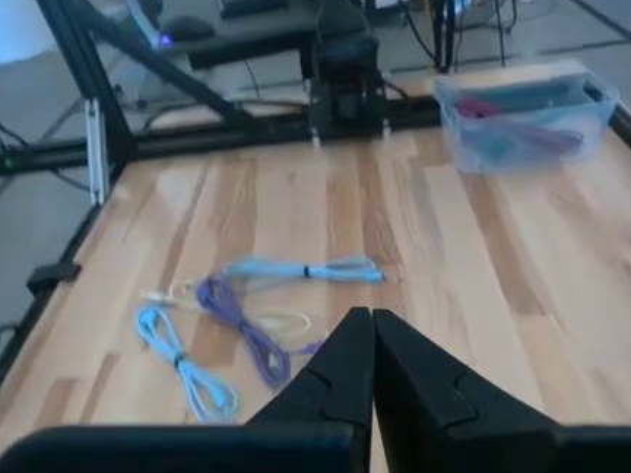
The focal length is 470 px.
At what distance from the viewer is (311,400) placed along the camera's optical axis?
0.209 ft

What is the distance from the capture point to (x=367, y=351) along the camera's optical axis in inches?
3.17

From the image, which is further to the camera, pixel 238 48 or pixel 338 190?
pixel 238 48

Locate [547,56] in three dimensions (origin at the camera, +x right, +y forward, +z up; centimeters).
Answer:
(139.8, 284.2, 108.6)

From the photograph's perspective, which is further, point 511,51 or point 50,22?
point 511,51

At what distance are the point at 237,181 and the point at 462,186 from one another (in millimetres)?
308

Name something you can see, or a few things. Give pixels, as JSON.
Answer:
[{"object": "cables", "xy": [247, 317]}]

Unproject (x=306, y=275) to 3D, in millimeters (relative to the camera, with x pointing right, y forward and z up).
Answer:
(-10, 514, -42)

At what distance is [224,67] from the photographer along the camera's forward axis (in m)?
1.017

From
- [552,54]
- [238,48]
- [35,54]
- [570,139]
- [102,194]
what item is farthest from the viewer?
[35,54]

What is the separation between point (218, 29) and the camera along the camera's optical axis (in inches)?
39.62

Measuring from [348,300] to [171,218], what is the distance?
286 millimetres

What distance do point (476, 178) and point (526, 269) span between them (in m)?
0.168

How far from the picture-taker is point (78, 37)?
0.639 m

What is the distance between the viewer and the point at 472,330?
0.432 meters

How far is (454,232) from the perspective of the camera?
1.755ft

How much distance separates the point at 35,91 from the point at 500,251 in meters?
3.646

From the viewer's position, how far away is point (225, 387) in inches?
16.56
